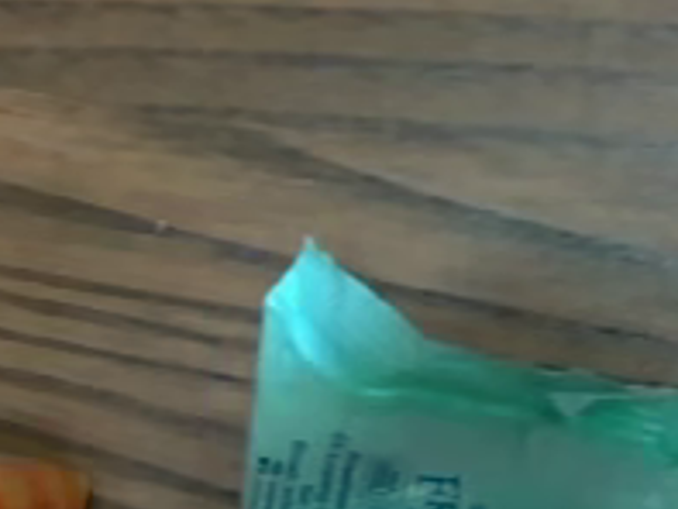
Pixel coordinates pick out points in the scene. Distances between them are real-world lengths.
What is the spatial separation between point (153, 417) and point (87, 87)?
0.145ft

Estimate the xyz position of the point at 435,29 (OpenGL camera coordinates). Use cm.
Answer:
(1.2, 2.7, -14.1)

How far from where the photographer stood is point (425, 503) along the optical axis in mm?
105

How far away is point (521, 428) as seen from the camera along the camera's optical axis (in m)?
0.105

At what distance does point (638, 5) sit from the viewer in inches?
5.39

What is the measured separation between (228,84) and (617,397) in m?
0.065

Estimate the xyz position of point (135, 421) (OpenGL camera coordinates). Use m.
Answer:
(-0.026, -0.021, -0.139)

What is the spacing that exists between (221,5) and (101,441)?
5.8cm

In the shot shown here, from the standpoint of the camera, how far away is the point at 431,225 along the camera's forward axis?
137 mm

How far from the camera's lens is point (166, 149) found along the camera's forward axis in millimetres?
144

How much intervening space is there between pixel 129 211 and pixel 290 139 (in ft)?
0.074

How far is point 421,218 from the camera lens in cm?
13.7

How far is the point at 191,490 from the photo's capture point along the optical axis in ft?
0.447

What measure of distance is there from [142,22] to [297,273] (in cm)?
4.6

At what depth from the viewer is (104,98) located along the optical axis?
0.482 ft

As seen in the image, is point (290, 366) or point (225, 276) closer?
point (290, 366)

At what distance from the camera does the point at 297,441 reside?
0.110 meters

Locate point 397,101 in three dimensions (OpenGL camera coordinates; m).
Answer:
(0.007, 0.018, -0.140)

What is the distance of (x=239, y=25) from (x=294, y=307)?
0.147ft
